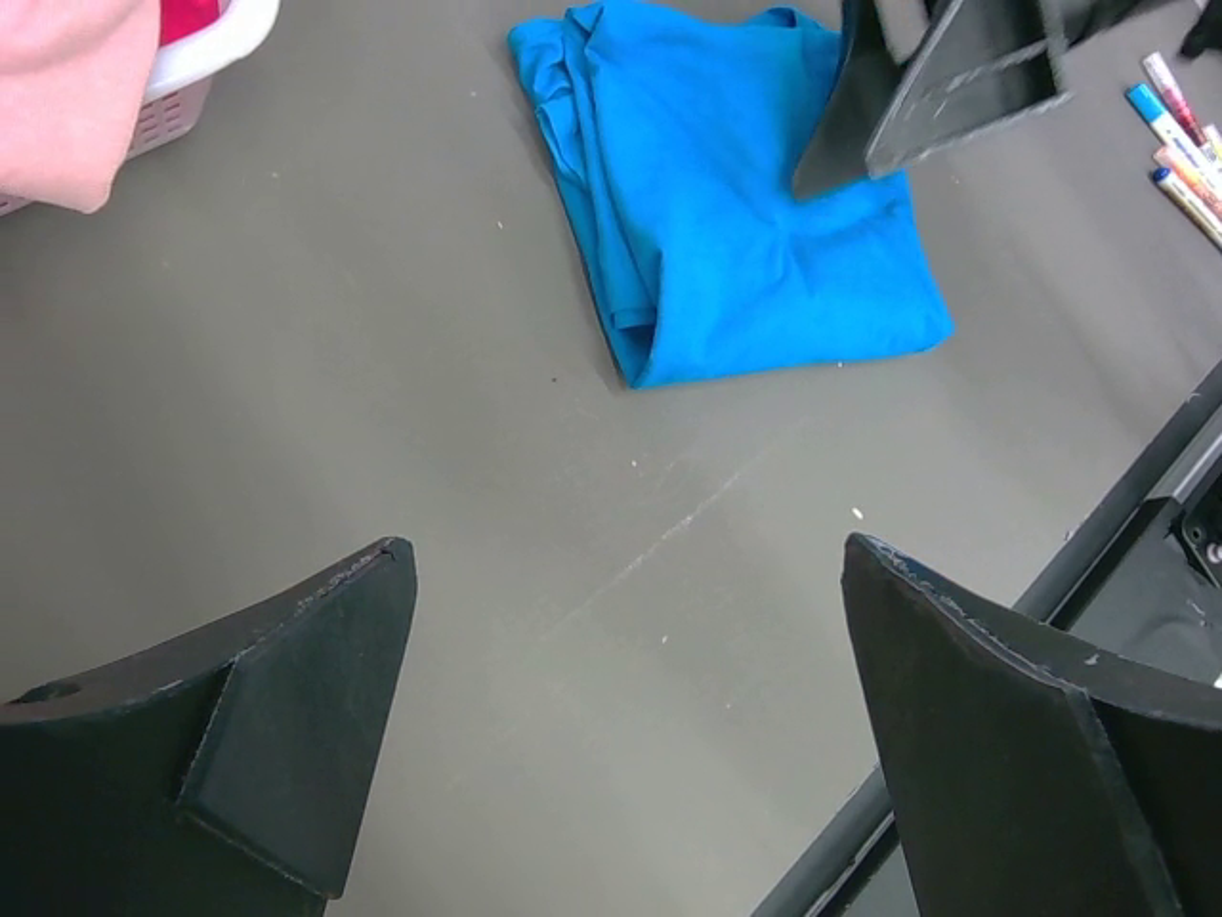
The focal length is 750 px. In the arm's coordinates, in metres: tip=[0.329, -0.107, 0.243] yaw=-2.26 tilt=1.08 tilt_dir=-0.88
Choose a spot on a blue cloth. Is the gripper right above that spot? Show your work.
Blue cloth: pixel (676, 119)
Spot straight below the gripper: (478, 580)
Offset right in the image ≈ 0.091 m
Offset up in the image ≈ 0.241 m
Image right, in the arm's axes = (cos(yaw), sin(yaw)) = (cos(-2.26), sin(-2.26)) = (-0.636, -0.772)
Image up, in the arm's axes = (-sin(yaw), cos(yaw)) = (0.772, -0.636)
Move = offset right × image right + offset up × image up = 0.091 × (-0.636, -0.772) + 0.241 × (0.772, -0.636) = (0.128, -0.224) m
Target = tip + move = (0.329, -0.107) + (0.128, -0.224) = (0.457, -0.331) m
Distance to move = √(0.128² + (-0.224)²) = 0.258 m
Lined up (within 0.02 m)? 0.258 ≥ 0.02, so no
